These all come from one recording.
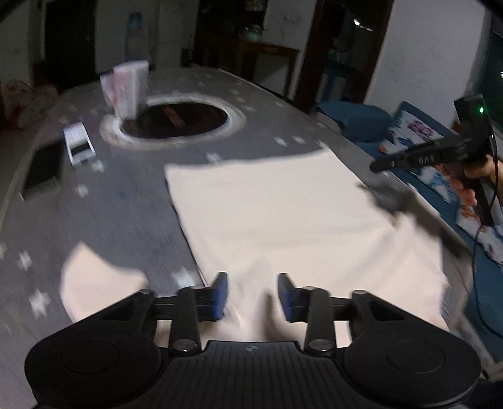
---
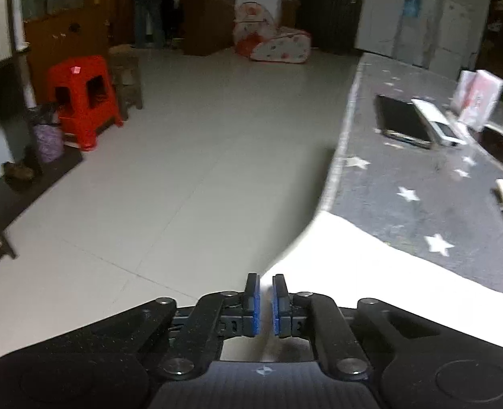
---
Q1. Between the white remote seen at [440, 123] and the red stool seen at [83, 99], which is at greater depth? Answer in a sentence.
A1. Depth comparison of the white remote seen at [440, 123] and the red stool seen at [83, 99]: the farther is the red stool.

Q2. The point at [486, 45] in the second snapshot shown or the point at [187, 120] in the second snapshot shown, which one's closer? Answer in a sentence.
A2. Of the point at [187, 120] in the second snapshot shown and the point at [486, 45] in the second snapshot shown, nearest the camera position is the point at [187, 120] in the second snapshot shown.

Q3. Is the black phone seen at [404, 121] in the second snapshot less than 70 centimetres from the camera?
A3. yes

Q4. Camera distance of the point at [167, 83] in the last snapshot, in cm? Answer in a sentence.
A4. From where the picture was taken, the point at [167, 83] in the last snapshot is about 242.9 centimetres away.

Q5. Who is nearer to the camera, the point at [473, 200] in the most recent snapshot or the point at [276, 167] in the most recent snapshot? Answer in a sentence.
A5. In the comparison between the point at [473, 200] in the most recent snapshot and the point at [276, 167] in the most recent snapshot, the closer to the camera is the point at [473, 200] in the most recent snapshot.

